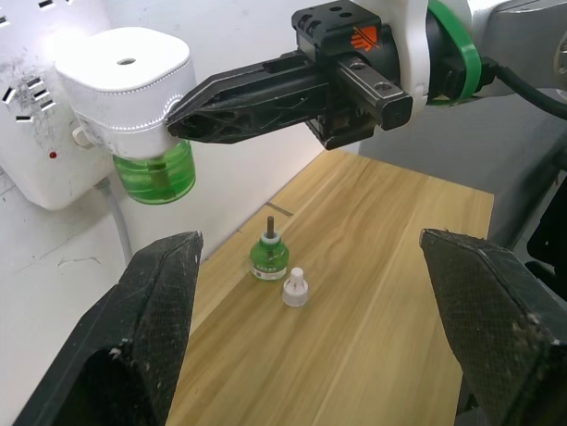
<question>Less than 31 centimeters between the lens and the green liquid bottle seen at (154, 174)? Format: JSON</question>
<answer>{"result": true}</answer>
<question>how far away is the small white cap seen at (294, 288) from the camera in this shot
Give it in centimeters. Format: JSON</question>
<answer>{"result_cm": 37.9}</answer>
<question>How far does pixel (86, 334) lie from the point of view of this shot (centimeters)? Format: JSON</question>
<answer>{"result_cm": 6.2}</answer>
<question>How far is it from the green liquid bottle seen at (154, 174) over to the small white cap seen at (294, 288) (centimeters)? Format: JSON</question>
<answer>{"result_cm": 22.4}</answer>
